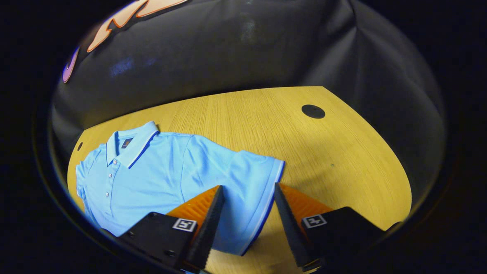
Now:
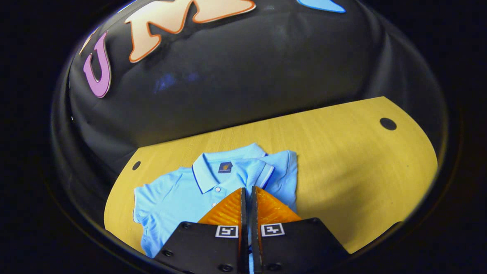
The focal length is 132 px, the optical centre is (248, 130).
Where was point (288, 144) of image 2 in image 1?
[186, 124]
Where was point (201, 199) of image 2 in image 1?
[106, 171]
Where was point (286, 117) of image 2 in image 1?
[196, 99]
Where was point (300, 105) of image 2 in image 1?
[212, 87]
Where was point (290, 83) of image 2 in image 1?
[200, 64]
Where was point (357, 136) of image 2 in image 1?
[263, 120]
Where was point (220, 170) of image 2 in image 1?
[123, 146]
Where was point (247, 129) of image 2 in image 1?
[158, 110]
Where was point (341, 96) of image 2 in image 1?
[264, 80]
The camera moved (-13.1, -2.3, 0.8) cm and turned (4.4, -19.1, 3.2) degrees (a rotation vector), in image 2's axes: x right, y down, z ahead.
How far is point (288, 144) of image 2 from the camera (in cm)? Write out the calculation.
Same point in image 1: (186, 124)
Lens distortion: too large to triangulate
Depth ≈ 26.3 cm
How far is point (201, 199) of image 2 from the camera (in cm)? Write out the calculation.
Same point in image 1: (106, 171)
Lens distortion: too large to triangulate
Depth ≈ 19.9 cm
